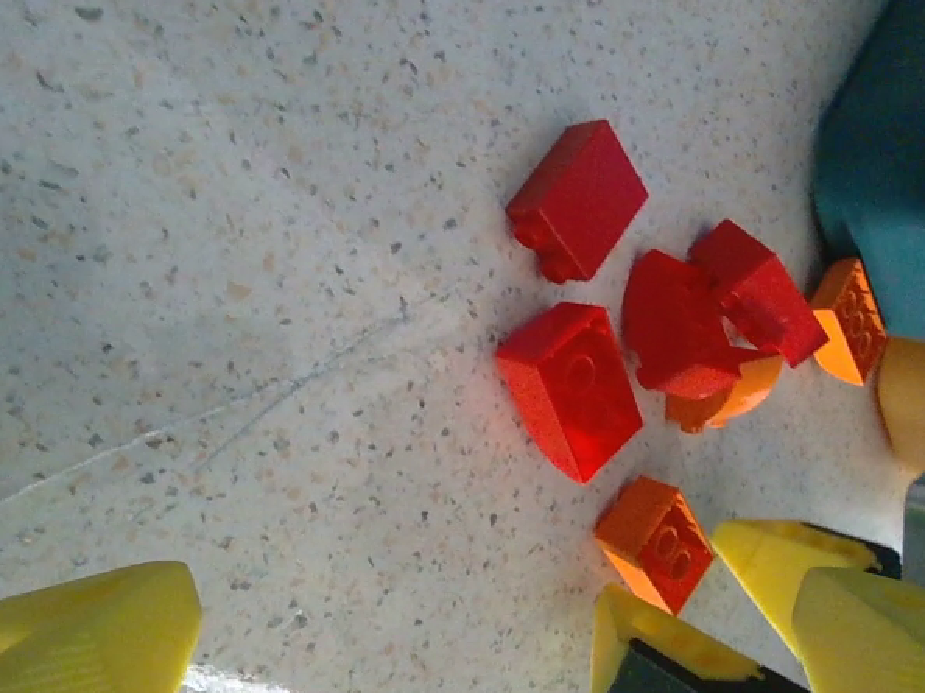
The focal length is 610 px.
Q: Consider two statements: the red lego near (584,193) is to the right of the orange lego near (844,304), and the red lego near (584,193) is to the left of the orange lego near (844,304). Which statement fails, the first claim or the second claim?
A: the first claim
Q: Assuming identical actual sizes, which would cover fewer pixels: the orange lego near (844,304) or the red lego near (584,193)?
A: the orange lego
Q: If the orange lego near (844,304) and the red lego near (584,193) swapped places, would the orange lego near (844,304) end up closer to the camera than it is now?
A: yes
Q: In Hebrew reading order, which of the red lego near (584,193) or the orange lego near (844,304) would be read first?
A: the orange lego
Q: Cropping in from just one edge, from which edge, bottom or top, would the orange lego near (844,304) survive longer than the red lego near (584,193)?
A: top
